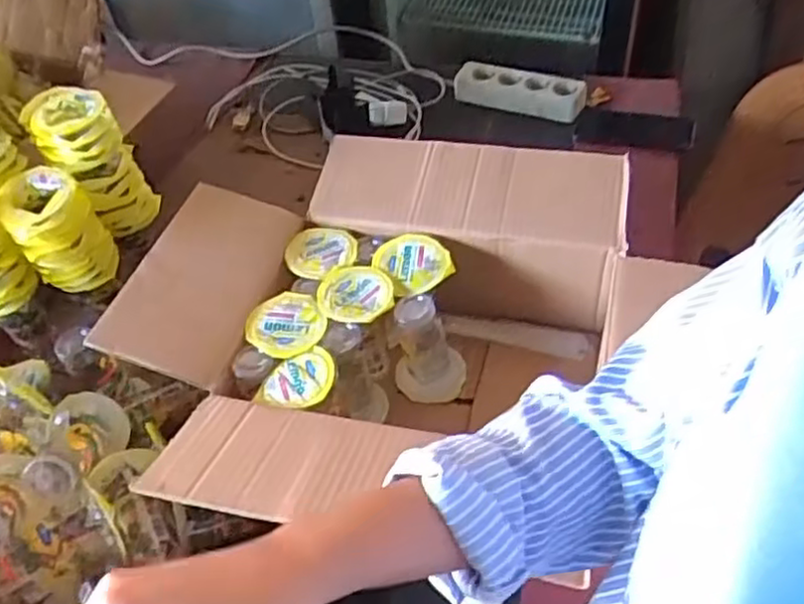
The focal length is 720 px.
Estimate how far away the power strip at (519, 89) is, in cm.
112.1
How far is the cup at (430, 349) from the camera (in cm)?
73.8
